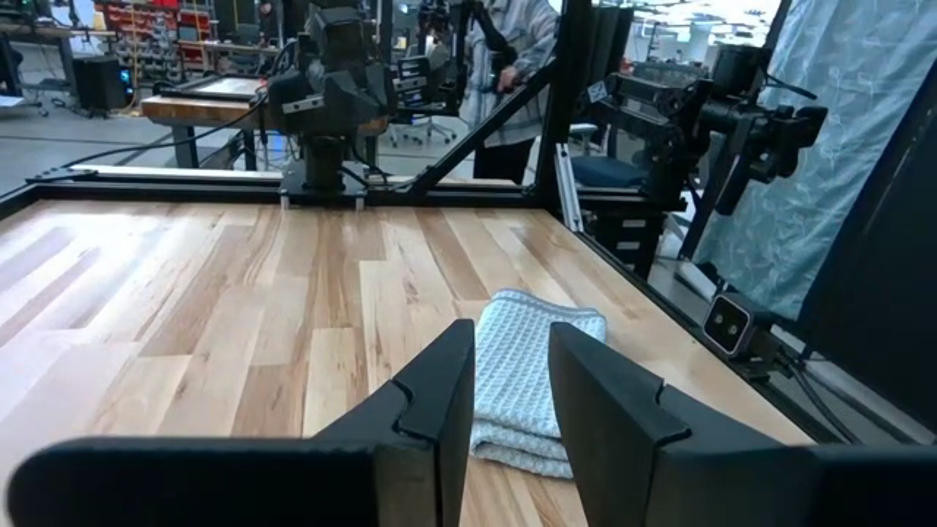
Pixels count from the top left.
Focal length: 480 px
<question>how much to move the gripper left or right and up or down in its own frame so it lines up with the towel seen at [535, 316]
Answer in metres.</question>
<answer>To center the towel seen at [535, 316] on the tool axis, the gripper moves 0.044 m to the right and 0.128 m down.</answer>
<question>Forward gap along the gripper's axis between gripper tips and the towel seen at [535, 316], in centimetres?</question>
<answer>The axial distance from the jaws to the towel seen at [535, 316] is 28.5 cm.</answer>
